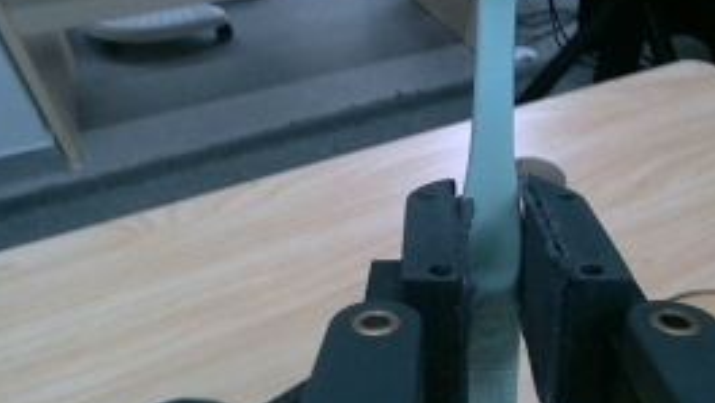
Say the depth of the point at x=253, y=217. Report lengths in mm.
408 millimeters from the camera.
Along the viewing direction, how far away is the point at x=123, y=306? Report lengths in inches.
Approximately 14.1 inches.
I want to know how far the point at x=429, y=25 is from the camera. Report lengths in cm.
Maybe 196.0 centimeters.
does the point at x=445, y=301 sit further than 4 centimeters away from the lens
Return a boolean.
true
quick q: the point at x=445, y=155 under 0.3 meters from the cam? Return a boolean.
false
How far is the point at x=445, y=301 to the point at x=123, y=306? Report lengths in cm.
Roughly 32.0 centimeters.
